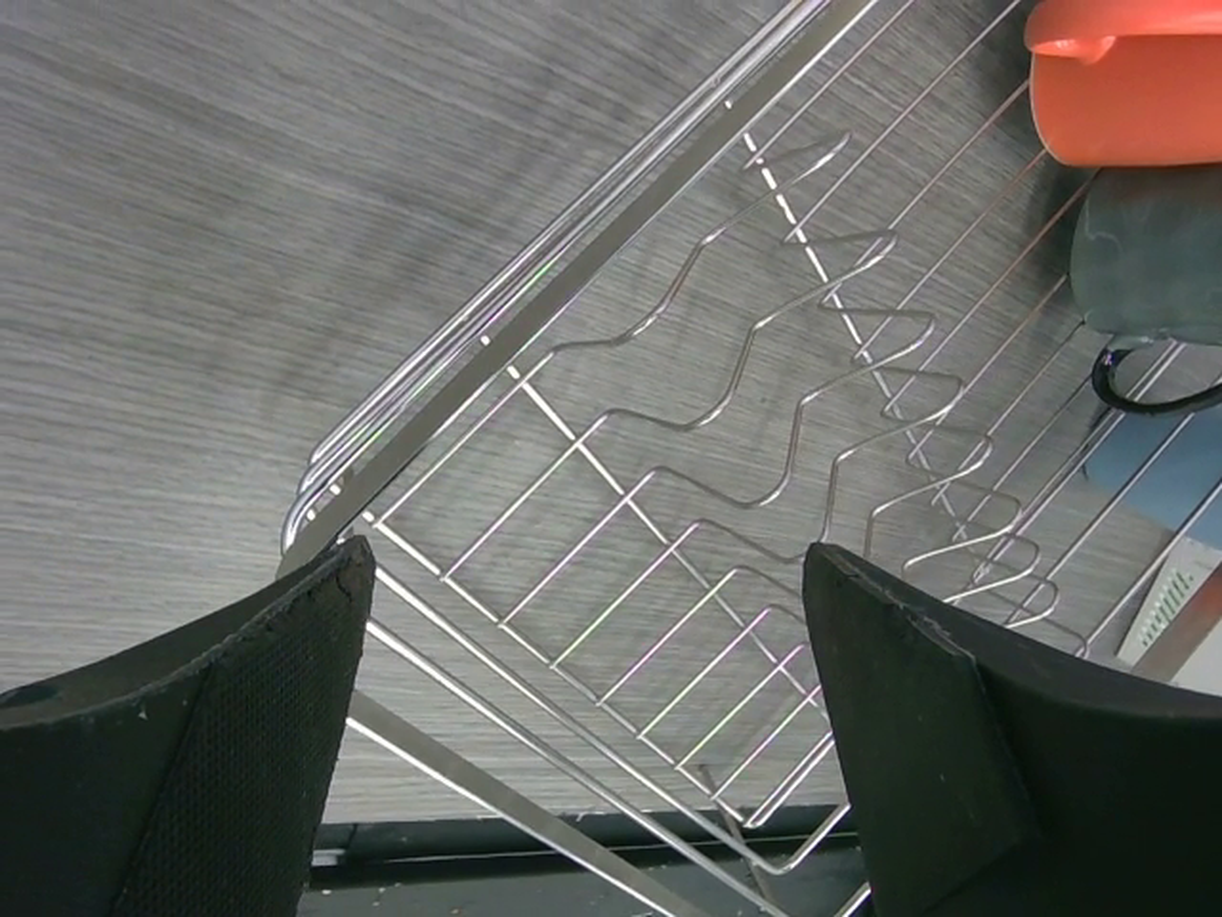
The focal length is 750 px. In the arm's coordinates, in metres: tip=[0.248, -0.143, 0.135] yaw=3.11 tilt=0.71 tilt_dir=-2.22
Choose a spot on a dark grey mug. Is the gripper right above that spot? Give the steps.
Dark grey mug: pixel (1148, 239)
Going straight down, the gripper lands at: (437, 417)
Gap right in the image ≈ 0.276 m
Gap up in the image ≈ 0.058 m
Image right, in the arm's axes = (cos(yaw), sin(yaw)) = (cos(3.11), sin(3.11)) = (-1.000, 0.032)
Image up, in the arm's axes = (-sin(yaw), cos(yaw)) = (-0.032, -1.000)
Move = gap right × image right + gap up × image up = 0.276 × (-1.000, 0.032) + 0.058 × (-0.032, -1.000) = (-0.278, -0.049) m
Target = tip + move = (0.248, -0.143) + (-0.278, -0.049) = (-0.030, -0.192) m
Distance to move = √((-0.278)² + (-0.049)²) = 0.282 m
Lined up (within 0.02 m)? 0.282 ≥ 0.02, so no
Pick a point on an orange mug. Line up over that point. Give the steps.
Orange mug: pixel (1127, 71)
Going straight down, the gripper lands at: (437, 417)
Gap right in the image ≈ 0.231 m
Gap up in the image ≈ 0.114 m
Image right, in the arm's axes = (cos(yaw), sin(yaw)) = (cos(3.11), sin(3.11)) = (-1.000, 0.032)
Image up, in the arm's axes = (-sin(yaw), cos(yaw)) = (-0.032, -1.000)
Move = gap right × image right + gap up × image up = 0.231 × (-1.000, 0.032) + 0.114 × (-0.032, -1.000) = (-0.235, -0.107) m
Target = tip + move = (0.248, -0.143) + (-0.235, -0.107) = (0.013, -0.250) m
Distance to move = √((-0.235)² + (-0.107)²) = 0.258 m
Lined up to begin with (within 0.02 m)? 0.258 ≥ 0.02, so no
